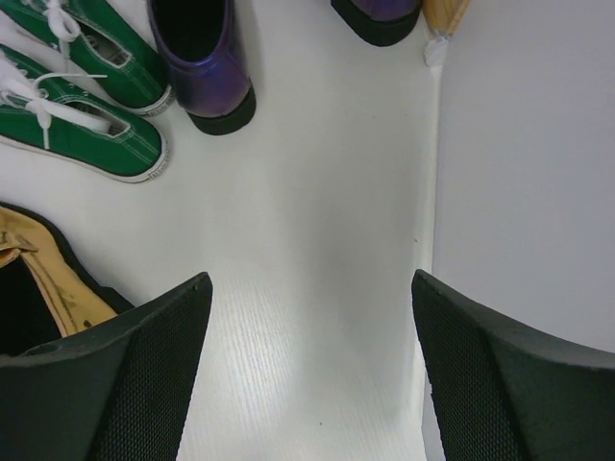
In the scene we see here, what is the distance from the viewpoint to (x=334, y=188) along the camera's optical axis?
0.391 metres

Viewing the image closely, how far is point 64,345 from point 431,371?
0.102 m

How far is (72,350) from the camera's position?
76mm

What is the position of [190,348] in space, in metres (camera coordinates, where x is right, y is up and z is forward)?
(-0.040, -0.038, 0.122)

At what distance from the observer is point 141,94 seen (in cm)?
36.4

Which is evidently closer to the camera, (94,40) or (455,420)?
(455,420)

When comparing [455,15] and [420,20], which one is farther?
[420,20]

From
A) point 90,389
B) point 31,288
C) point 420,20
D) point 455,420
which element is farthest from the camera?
point 420,20

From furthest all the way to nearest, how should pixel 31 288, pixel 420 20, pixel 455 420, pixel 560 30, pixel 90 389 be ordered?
pixel 420 20, pixel 31 288, pixel 560 30, pixel 455 420, pixel 90 389

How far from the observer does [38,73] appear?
351mm

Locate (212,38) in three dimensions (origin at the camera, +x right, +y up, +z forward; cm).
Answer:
(-8.6, 16.6, 32.1)

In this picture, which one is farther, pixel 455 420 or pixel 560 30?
pixel 560 30

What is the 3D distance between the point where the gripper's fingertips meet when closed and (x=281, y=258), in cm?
23.3

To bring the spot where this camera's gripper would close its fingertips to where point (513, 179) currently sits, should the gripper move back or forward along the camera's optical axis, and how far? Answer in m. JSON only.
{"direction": "forward", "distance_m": 0.137}

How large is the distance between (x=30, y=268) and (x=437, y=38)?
0.443 metres

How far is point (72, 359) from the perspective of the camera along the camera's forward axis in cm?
6.8

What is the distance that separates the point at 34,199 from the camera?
0.385 meters

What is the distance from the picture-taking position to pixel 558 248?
24.5 centimetres

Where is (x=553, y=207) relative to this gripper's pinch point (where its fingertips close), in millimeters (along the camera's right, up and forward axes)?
(160, 35, 97)

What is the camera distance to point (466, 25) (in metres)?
0.347

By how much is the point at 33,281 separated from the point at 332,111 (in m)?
0.332

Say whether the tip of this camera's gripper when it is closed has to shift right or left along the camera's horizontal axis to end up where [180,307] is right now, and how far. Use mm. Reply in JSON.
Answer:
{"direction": "left", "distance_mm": 38}

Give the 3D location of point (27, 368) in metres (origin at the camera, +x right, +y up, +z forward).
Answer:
(-0.044, -0.021, 0.057)

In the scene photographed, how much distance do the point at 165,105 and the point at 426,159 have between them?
0.918ft

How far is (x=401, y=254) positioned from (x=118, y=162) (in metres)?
0.289

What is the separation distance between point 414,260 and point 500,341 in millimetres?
309

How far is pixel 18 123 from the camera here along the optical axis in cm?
35.5
